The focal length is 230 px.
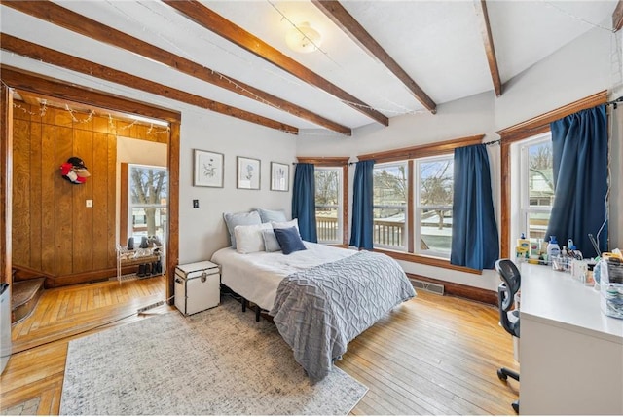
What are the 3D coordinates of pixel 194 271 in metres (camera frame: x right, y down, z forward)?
(-1.36, 0.73, 2.71)

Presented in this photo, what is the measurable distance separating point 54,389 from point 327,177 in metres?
3.99

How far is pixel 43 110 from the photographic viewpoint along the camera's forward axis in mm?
3217

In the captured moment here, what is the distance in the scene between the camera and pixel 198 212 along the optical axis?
3.16m

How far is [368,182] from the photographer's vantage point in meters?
4.00

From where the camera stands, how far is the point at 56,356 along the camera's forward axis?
76.4 inches

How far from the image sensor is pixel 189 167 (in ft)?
10.1

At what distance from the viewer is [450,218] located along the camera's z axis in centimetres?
340

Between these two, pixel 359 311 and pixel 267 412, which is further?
pixel 359 311

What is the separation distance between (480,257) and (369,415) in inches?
95.1

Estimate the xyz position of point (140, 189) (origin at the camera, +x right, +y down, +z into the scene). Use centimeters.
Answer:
(-303, -34, 415)

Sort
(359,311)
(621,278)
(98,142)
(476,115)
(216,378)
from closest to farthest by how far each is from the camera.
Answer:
1. (621,278)
2. (216,378)
3. (359,311)
4. (476,115)
5. (98,142)

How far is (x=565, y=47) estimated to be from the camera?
6.73 ft

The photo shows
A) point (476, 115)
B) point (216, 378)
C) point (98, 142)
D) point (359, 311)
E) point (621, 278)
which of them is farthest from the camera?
point (98, 142)

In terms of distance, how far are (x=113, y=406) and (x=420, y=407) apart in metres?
1.93

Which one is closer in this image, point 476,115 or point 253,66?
point 253,66

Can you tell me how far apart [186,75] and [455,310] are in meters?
4.00

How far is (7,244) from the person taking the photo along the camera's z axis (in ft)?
6.84

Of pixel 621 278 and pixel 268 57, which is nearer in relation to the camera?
pixel 621 278

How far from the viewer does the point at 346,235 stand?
14.1 feet

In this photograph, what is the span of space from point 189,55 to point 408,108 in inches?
112

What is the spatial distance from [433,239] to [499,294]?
199cm

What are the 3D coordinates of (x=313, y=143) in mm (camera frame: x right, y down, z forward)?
(45, -1205, 4359)
